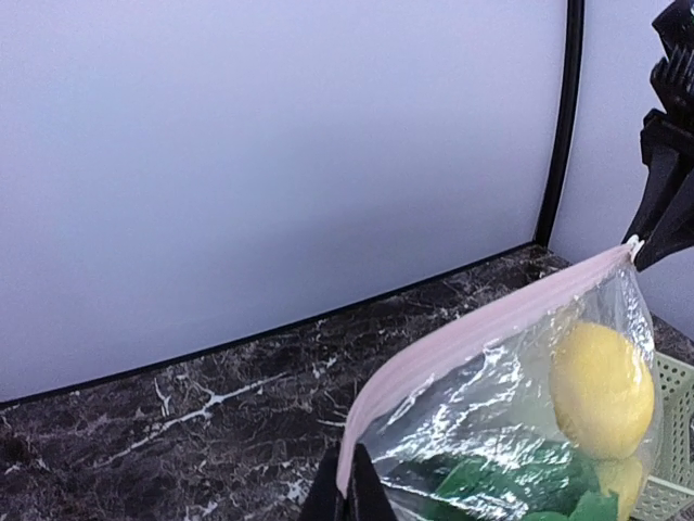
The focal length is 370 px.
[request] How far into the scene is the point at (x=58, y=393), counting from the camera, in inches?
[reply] approximately 15.9 inches
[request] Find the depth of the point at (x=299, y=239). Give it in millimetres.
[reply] approximately 529 millimetres
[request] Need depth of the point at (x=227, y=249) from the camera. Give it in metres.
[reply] approximately 0.483 metres
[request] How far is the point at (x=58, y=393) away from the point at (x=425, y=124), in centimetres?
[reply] approximately 68.5 centimetres
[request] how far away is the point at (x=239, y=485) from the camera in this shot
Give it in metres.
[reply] approximately 0.329 metres
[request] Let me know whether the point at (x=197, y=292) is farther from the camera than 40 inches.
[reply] no
